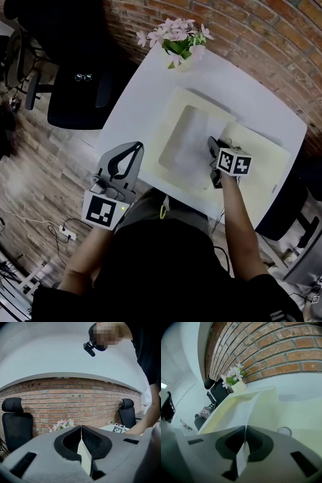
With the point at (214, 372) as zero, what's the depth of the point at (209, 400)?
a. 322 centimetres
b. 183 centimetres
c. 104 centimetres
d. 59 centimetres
b. 183 centimetres
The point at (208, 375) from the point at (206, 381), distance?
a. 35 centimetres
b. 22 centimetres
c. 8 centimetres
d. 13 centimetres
d. 13 centimetres
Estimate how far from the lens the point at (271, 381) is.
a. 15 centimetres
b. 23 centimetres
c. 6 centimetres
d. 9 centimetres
b. 23 centimetres
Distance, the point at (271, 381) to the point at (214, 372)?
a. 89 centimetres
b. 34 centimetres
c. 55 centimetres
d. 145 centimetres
a. 89 centimetres
